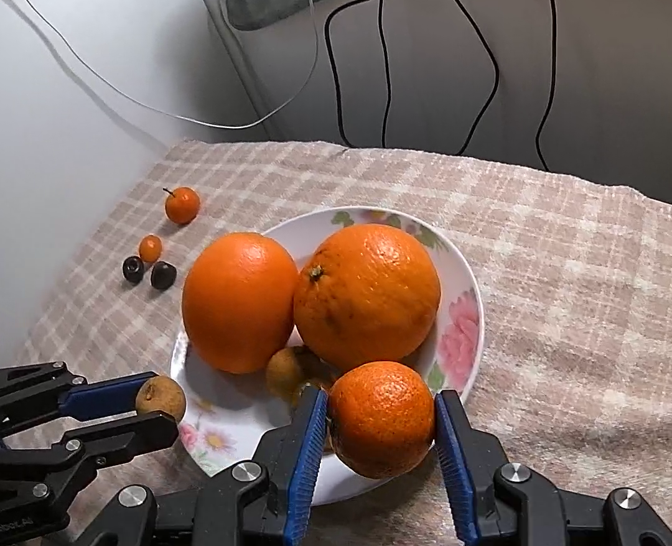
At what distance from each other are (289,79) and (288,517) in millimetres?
576

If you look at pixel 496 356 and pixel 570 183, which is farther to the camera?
pixel 570 183

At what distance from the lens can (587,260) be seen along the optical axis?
19.6 cm

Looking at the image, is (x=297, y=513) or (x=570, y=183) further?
(x=570, y=183)

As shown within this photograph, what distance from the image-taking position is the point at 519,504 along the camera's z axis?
0.061 m

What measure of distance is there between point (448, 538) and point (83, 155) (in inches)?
22.28

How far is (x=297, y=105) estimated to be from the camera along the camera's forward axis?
1.838ft

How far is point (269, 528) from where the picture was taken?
6.3 cm

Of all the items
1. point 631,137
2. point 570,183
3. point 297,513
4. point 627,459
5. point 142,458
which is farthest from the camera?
point 631,137

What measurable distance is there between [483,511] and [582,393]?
0.125 meters

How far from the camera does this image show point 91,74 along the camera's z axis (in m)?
0.391

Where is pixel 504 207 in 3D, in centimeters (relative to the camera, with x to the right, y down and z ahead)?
(11.6, -4.8, 24.6)

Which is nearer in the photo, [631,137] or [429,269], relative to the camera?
[429,269]

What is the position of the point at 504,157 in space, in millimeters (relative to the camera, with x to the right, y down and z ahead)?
(195, -141, 408)

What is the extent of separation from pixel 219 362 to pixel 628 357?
21.4 cm

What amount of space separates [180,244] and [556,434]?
0.341 m

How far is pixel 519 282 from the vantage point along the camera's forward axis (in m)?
0.204

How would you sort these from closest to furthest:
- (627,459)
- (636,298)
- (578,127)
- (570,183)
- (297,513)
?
(297,513) < (627,459) < (636,298) < (570,183) < (578,127)

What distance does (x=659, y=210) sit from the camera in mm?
197

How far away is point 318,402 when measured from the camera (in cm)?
10.9

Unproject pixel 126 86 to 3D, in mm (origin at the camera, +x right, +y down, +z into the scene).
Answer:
(-303, -269, 439)

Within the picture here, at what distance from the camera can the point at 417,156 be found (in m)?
0.316

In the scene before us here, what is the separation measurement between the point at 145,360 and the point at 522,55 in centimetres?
43.6
